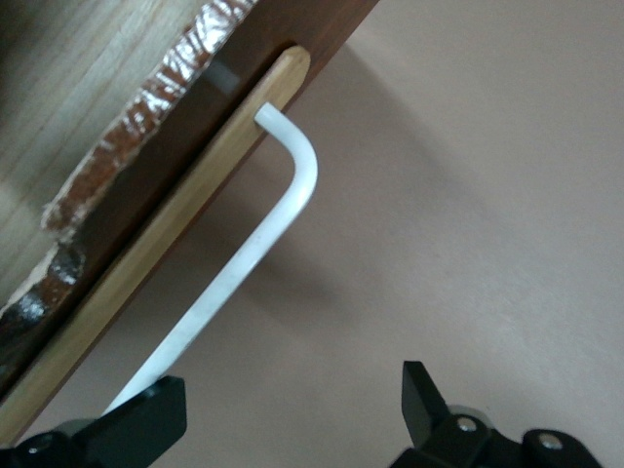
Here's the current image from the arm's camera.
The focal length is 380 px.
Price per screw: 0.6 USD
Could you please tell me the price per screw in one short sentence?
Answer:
The price per screw is 0.6 USD.
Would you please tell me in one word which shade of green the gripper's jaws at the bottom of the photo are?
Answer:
Black
So how far away from us is the spot at (262, 244) in this picture? Answer in inches.
Answer:
4.7 in
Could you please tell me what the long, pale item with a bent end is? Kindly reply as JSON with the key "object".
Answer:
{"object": "bent white rod"}
which is nearer, the surface at (344, 60) or the surface at (85, 422)
Answer:
the surface at (85, 422)
From where this photo was taken, how far away is the surface at (548, 248)? Answer in inches.
Answer:
10.4 in
Check whether the distance from the camera to the surface at (565, 292) exceeds 22 in.
Answer:
nope
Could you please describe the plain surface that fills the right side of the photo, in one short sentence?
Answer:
It is a smooth, plain surface in a greyish-beige colour.
